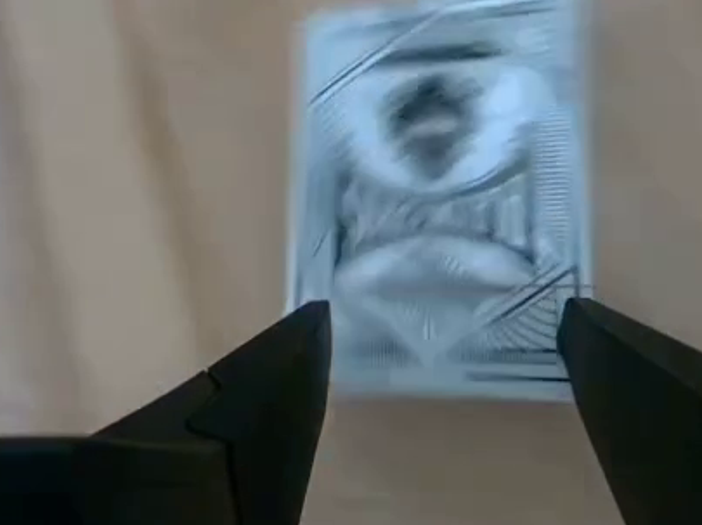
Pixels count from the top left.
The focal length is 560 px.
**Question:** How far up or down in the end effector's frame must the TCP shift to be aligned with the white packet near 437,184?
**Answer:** 0.9 in up

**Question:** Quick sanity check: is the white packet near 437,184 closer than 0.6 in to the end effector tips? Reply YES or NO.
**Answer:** NO

